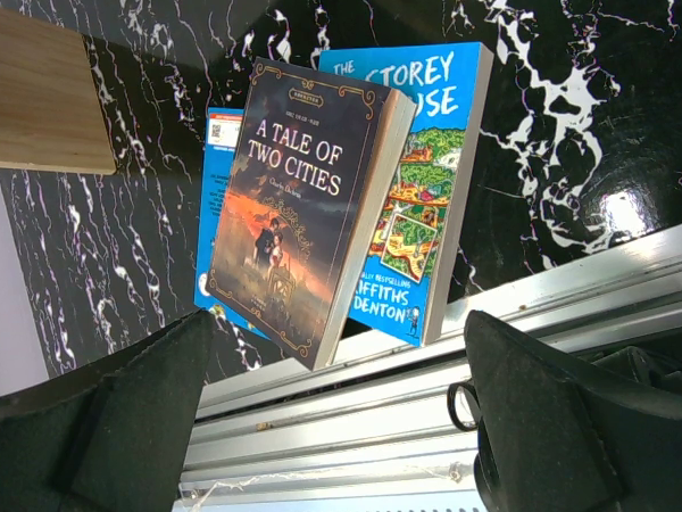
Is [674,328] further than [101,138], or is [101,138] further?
[101,138]

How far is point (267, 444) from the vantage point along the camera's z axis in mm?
444

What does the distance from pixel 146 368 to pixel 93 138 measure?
55.4 centimetres

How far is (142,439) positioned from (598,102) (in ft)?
0.927

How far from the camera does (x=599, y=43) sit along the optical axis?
0.255 meters

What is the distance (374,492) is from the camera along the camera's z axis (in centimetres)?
37.0

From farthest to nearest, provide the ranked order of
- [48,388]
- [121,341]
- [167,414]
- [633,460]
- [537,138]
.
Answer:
1. [121,341]
2. [537,138]
3. [167,414]
4. [48,388]
5. [633,460]

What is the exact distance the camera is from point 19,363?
0.795m

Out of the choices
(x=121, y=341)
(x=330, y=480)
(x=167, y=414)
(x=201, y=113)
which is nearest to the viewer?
(x=167, y=414)

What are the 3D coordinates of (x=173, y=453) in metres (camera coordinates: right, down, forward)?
(-0.044, 0.052, 0.115)

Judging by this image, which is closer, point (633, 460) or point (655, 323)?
point (633, 460)

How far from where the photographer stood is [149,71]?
1.675 ft

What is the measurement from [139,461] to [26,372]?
89.1 centimetres

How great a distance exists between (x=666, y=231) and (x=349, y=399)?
0.853 feet

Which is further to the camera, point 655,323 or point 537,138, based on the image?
point 537,138

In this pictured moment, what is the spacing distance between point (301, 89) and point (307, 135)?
3.4 centimetres

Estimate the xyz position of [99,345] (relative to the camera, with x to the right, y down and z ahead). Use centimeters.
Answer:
(-34.8, 12.9, 63.5)

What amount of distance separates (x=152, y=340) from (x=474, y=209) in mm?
243

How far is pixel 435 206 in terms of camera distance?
29.2cm

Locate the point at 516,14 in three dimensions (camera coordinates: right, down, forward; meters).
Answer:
(0.110, -0.152, 0.279)

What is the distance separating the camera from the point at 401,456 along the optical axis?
35.2 cm

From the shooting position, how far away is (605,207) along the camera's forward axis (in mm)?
260

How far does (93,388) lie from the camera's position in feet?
0.272
